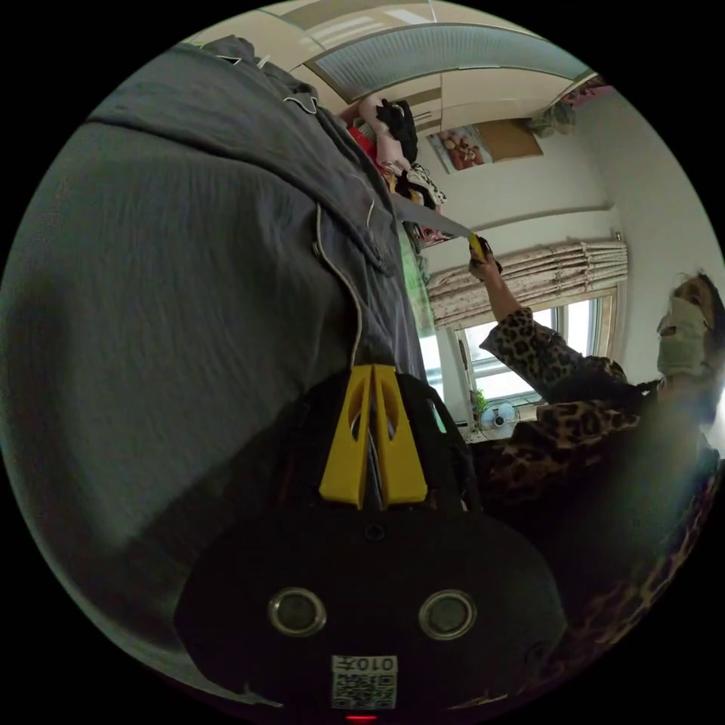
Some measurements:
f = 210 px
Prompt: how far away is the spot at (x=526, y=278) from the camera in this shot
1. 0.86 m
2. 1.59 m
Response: 2

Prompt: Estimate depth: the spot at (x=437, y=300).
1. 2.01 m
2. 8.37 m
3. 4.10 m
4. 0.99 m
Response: 1

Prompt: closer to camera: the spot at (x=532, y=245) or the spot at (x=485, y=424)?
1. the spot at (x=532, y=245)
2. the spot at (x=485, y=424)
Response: 1

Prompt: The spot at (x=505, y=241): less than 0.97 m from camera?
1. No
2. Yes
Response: 1

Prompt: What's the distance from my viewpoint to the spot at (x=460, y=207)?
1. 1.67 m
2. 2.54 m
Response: 1

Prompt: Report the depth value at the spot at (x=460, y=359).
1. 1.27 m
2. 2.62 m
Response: 2

